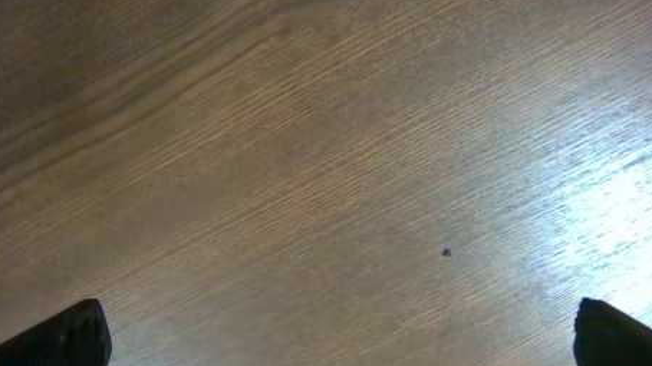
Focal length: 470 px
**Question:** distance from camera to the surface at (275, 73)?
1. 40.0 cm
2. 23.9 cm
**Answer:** 2

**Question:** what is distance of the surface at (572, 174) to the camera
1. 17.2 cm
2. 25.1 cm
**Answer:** 2

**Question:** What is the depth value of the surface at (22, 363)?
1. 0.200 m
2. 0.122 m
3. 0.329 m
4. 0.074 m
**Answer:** 4

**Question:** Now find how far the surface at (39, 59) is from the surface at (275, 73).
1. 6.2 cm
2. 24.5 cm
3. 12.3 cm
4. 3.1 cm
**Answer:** 3

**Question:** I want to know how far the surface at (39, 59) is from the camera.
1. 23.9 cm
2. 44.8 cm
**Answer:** 1

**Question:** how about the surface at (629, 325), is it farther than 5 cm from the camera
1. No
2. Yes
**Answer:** 2

